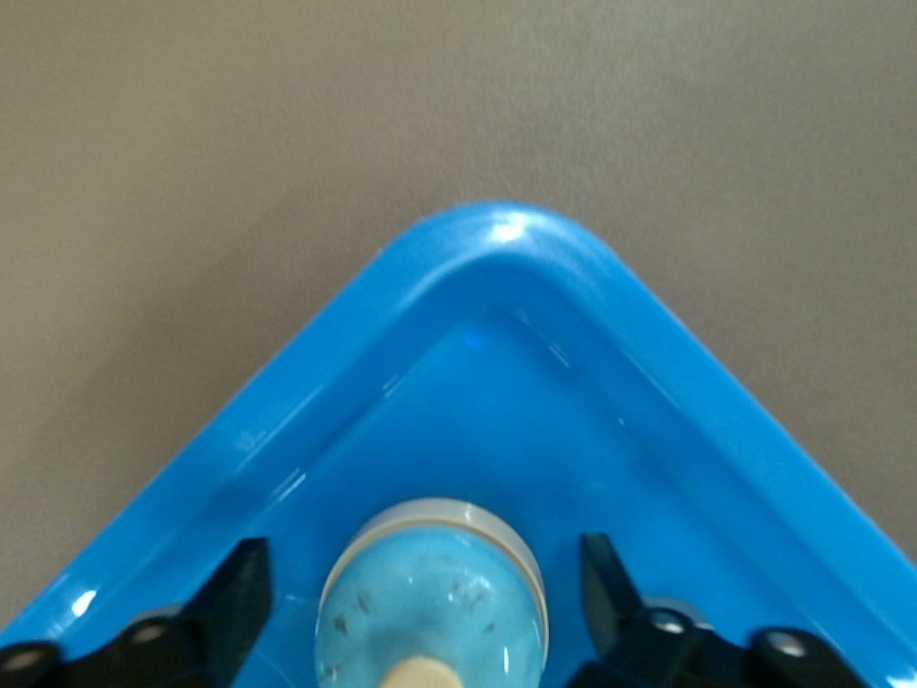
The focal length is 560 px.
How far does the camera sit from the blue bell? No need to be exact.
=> Close to 5 inches.
